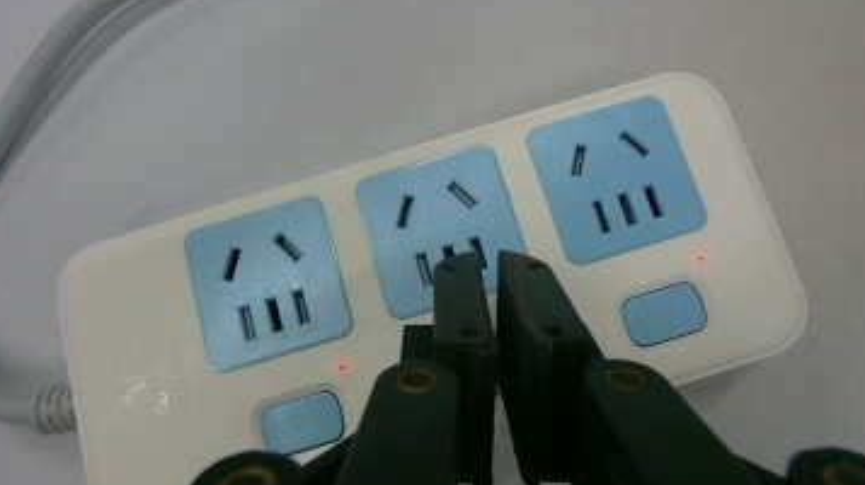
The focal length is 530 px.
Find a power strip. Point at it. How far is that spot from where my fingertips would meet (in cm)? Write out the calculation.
Where the fingertips would meet: pixel (490, 294), depth: about 11.4 cm
Power strip: pixel (236, 311), depth: about 11.9 cm
Forward = object depth - fingertip depth = 11.9 - 11.4 = 0.5 cm
Right of the fingertips: about -5.7 cm
Down from the fingertips: about 0.4 cm
Straight-line distance = sqrt(forward^2 + right^2 + down^2) = sqrt(0.5^2 + (-5.7)^2 + 0.4^2) = 5.7 cm
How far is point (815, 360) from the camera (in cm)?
14.3
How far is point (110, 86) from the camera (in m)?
0.163
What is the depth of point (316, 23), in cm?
16.5
